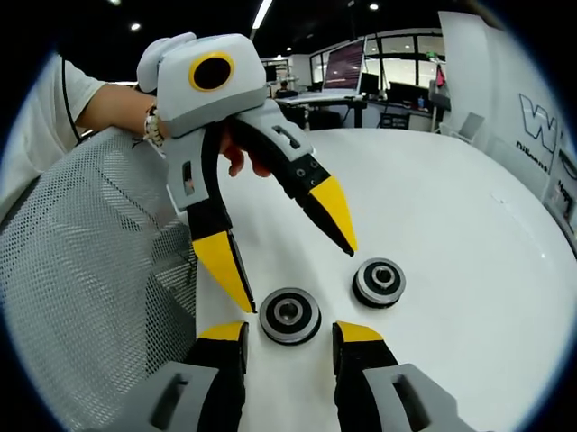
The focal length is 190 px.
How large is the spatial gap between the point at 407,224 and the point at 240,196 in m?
0.233

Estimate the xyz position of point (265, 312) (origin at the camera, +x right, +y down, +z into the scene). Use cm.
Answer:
(-1.8, 5.9, 12.4)

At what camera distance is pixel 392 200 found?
9.52 inches

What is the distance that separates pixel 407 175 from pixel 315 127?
241.0cm

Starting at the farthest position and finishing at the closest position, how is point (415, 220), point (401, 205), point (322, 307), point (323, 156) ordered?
point (323, 156) > point (401, 205) > point (415, 220) > point (322, 307)

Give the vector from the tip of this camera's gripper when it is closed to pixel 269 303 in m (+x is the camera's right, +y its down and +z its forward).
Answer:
(-0.020, -0.008, 0.004)

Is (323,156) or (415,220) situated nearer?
(415,220)

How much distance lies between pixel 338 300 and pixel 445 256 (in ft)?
0.451

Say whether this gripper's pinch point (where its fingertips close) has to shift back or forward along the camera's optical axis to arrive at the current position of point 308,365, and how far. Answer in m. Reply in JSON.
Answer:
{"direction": "back", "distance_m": 0.018}

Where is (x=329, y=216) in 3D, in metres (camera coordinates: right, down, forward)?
(0.023, -0.008, 0.115)

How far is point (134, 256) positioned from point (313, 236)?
185 millimetres

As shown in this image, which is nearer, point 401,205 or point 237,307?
point 237,307

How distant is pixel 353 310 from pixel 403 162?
354 millimetres

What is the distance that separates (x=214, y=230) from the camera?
0.323ft

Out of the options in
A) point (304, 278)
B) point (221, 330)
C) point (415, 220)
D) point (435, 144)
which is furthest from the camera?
point (435, 144)

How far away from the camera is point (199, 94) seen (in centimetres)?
8.8

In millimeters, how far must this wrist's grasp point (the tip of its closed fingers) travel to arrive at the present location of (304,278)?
43

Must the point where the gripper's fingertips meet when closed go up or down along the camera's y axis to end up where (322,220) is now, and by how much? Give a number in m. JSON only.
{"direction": "up", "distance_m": 0.067}

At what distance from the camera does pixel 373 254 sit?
0.175m

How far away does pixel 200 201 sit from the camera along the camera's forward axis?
0.104m

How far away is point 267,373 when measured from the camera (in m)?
0.104

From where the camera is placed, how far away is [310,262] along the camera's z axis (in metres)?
0.176

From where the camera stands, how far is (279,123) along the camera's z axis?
12.1 centimetres

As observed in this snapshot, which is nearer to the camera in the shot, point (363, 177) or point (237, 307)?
point (237, 307)

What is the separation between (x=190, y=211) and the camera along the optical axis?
104 mm

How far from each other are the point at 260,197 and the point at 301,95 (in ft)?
2.126

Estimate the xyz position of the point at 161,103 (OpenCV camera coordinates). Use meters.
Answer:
(-0.081, -0.079, 0.080)
